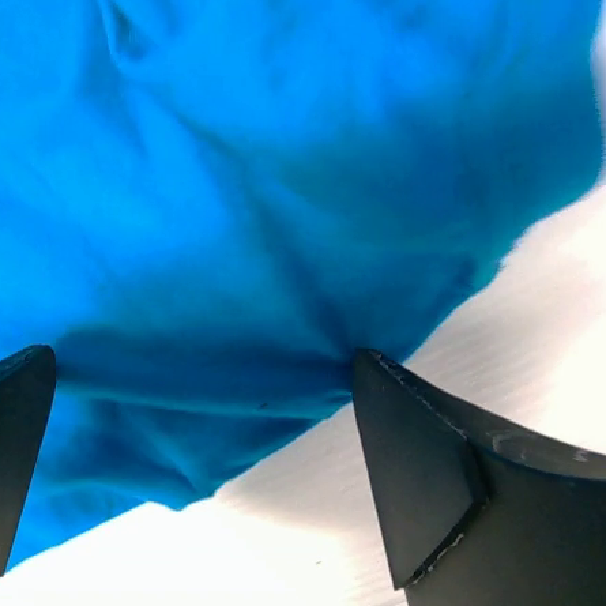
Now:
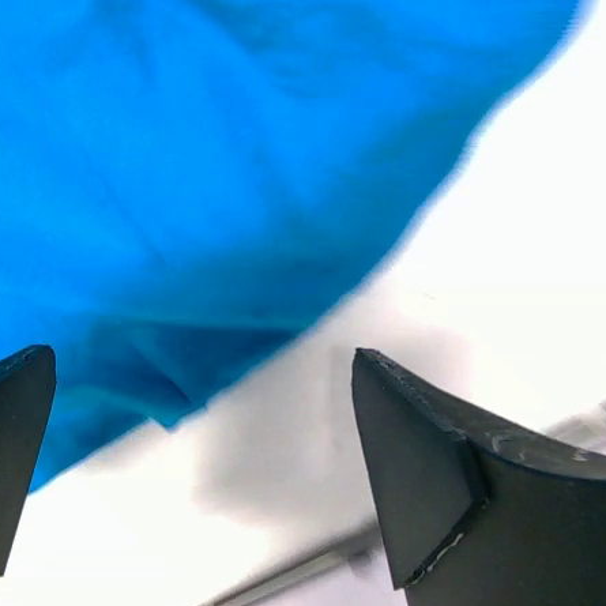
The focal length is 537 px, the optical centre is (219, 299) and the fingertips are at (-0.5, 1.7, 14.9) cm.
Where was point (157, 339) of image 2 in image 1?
[155, 422]
